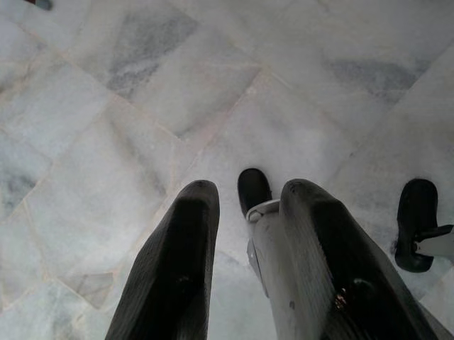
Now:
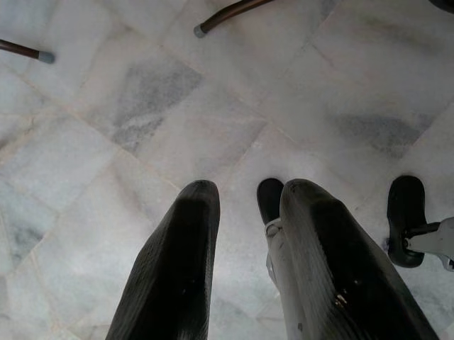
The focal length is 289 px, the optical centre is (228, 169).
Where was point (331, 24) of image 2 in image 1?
out of view
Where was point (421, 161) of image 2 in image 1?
[417, 106]
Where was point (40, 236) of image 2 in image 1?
[33, 184]
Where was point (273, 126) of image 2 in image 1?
[268, 71]
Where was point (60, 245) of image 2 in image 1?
[53, 192]
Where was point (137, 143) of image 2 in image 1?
[132, 89]
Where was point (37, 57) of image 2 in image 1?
[34, 3]
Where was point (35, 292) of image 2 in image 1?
[27, 240]
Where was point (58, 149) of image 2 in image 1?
[53, 96]
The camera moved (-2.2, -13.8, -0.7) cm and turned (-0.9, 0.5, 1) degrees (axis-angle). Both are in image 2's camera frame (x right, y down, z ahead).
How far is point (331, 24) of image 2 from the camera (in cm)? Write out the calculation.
Same point in image 1: out of view, so can't triangulate
Depth by eye ≈ 65.3 cm
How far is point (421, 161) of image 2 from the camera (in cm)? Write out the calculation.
Same point in image 1: (417, 106)
Lens distortion: small
With the camera's turn undone = (417, 106) rotated by (0.9, -0.5, -1) degrees = (413, 98)
Disparity in y = 98 − 161 = -63 px
Pixels from centre = 98 − 169 = -71 px
Depth = (focal length × move down − pixels from centre × move ahead) / disparity = (289 × (-13.8) − (-71) × (-0.7)) / (-63) = (-3988.2 − 49.7) / (-63) = -4037.9 / (-63) = 64.1 cm
